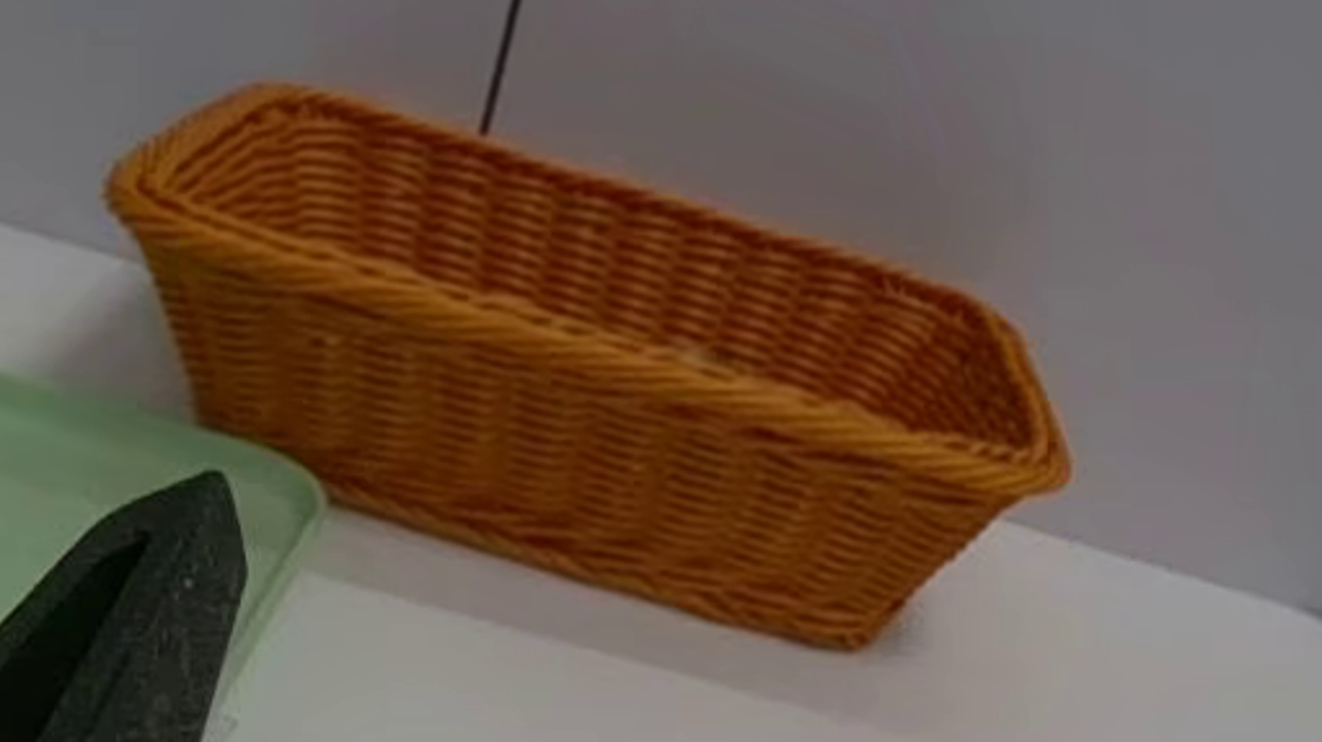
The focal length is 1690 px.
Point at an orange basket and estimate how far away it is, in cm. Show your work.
Position in the image: (588, 409)
Endpoints: (123, 229), (1013, 511)
Span in pixels = √((1013 - 123)² + (511 - 229)²) = 934 px
Real span ≈ 26.3 cm
Depth = focal length × real span / span in pixels = 1690 × 26.3 / 934 = 47.6 cm
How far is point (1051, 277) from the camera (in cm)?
65.8
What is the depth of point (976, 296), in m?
0.66
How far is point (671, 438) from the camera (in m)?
0.49
